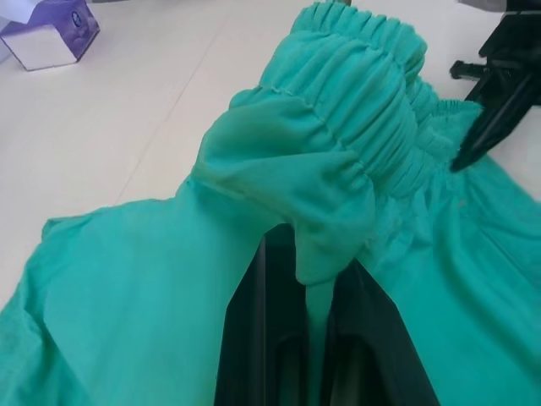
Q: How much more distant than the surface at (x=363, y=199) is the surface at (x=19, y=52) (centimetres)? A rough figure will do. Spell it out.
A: forty-five centimetres
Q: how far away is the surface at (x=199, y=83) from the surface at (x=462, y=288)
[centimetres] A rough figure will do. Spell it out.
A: thirty-six centimetres
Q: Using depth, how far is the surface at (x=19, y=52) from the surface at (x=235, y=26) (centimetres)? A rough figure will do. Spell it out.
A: thirty-four centimetres
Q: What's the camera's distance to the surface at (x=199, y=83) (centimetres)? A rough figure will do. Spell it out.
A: forty-two centimetres
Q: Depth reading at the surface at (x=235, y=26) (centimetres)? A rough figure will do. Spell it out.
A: fifty centimetres
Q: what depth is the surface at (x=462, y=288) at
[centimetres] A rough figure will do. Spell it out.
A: twenty centimetres
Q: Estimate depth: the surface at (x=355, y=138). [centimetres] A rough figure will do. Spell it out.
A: seven centimetres
